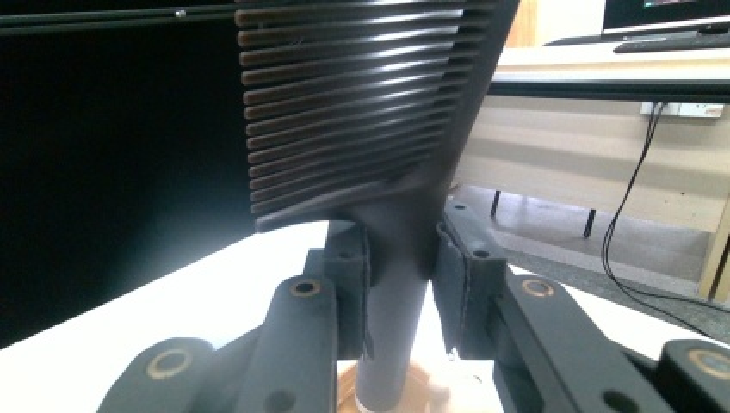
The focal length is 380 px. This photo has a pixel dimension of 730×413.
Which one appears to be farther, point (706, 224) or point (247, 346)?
point (706, 224)

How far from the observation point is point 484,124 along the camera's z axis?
146.3cm

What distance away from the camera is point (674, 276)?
128.2 cm

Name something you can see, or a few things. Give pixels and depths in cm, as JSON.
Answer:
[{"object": "teeth", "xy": [345, 110], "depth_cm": 7.2}]

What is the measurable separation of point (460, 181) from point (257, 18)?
1.656 metres

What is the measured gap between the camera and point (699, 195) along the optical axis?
1.070m

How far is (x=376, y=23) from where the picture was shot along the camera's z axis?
2.56 inches

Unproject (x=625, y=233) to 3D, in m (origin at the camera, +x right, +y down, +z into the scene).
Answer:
(1.077, 0.114, 1.530)

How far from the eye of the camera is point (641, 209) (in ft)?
3.897

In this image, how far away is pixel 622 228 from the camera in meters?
1.563

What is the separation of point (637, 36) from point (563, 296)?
1695 millimetres

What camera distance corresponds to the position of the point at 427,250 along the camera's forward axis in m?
0.092

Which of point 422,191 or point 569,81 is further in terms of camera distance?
point 569,81

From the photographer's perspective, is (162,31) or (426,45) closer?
(426,45)

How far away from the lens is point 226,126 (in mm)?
1073

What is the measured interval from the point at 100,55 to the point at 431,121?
1155 mm

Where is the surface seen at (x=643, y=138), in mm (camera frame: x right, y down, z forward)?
(833, -200, 1109)

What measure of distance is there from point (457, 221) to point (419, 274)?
0.017 metres
